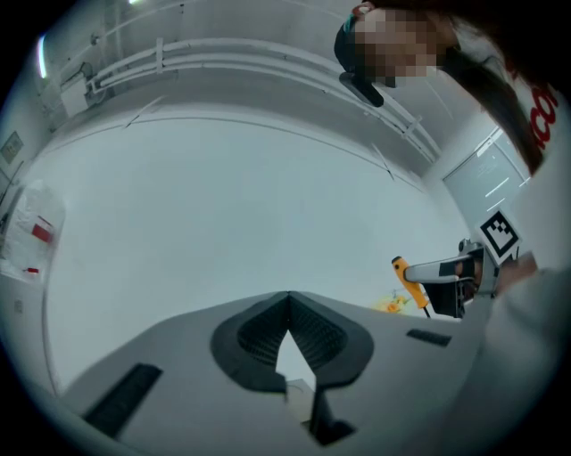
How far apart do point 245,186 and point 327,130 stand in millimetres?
1266

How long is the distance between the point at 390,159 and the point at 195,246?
234.7cm

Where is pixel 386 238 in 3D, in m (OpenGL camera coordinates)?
(0.576, -0.066, -0.667)

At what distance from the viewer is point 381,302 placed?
0.413 m

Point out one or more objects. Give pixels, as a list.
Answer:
- screwdriver [410, 290]

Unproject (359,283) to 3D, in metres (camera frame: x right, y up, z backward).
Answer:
(0.301, -0.237, -0.494)

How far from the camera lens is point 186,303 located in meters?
0.311

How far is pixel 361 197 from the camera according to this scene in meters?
0.759

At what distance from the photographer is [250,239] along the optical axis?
1.501ft

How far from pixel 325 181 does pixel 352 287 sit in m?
0.554

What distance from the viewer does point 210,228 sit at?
0.432 meters

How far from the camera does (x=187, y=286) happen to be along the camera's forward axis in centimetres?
33.3

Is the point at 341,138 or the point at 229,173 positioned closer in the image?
the point at 229,173

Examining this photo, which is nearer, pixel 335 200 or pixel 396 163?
pixel 335 200

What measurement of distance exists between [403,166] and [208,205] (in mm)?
2620

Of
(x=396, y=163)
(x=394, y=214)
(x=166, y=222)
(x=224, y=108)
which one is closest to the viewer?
(x=166, y=222)

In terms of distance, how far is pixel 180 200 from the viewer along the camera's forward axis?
0.440 metres

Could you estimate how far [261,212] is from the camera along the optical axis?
0.518 meters
